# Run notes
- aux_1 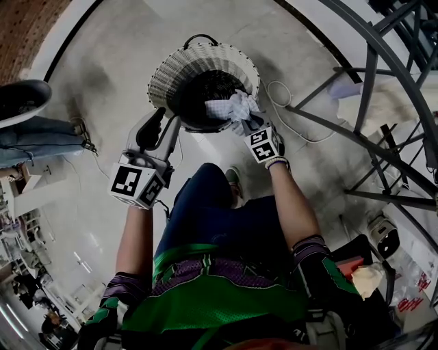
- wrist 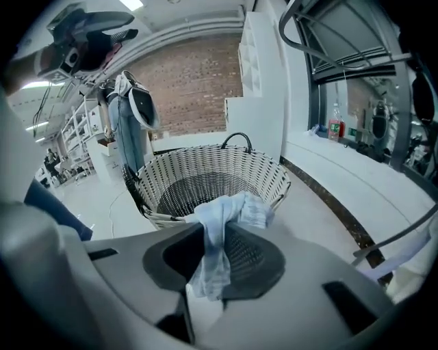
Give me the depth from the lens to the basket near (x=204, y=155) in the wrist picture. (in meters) 0.5
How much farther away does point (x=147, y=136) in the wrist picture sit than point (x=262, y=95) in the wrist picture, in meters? 1.3
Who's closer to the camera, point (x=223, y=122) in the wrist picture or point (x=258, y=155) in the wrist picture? point (x=258, y=155) in the wrist picture
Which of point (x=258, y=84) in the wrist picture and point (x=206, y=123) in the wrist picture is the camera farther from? point (x=206, y=123) in the wrist picture
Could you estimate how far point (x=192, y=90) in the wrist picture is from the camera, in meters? 1.8
